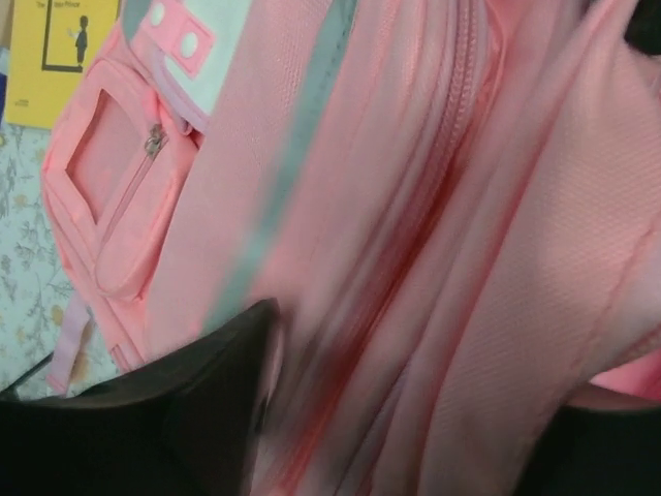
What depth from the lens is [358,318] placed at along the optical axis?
0.372 ft

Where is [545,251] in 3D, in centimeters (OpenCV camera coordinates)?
(3.7, 0.1, 7.4)

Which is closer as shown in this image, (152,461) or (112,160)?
(152,461)

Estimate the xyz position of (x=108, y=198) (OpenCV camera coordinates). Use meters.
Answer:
(-0.141, -0.031, 0.289)

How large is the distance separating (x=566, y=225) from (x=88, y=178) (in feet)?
1.058

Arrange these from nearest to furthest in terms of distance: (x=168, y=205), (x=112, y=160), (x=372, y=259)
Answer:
(x=372, y=259)
(x=168, y=205)
(x=112, y=160)

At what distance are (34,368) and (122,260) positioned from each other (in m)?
0.295

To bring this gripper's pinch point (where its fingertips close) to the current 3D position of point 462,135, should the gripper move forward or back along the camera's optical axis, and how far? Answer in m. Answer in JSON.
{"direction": "back", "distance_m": 0.042}

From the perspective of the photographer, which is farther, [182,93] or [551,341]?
[182,93]

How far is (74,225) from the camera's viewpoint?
309 mm

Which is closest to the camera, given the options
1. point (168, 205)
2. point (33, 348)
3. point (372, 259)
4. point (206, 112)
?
point (372, 259)

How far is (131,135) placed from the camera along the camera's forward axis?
0.283 metres

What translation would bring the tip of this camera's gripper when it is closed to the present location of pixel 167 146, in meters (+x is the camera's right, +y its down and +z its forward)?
(-0.094, -0.076, 0.097)

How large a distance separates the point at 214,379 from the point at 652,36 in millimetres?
99

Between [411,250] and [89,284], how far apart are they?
257 mm

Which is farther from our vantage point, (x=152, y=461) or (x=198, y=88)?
(x=198, y=88)

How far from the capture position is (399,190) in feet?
0.356

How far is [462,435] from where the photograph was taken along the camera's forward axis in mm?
77

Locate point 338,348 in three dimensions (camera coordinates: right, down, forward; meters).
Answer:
(0.002, 0.026, 0.116)

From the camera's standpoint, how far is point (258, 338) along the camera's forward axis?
12.6 centimetres

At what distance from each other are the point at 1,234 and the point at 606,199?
59.8 centimetres

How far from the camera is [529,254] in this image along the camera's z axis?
7.5 centimetres

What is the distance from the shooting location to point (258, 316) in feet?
0.416

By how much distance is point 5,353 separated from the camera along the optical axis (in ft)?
1.665

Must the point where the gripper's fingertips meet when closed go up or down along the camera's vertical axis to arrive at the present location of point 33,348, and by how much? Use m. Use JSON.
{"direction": "down", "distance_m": 0.087}

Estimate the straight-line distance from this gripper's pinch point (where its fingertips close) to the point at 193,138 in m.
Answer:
0.148
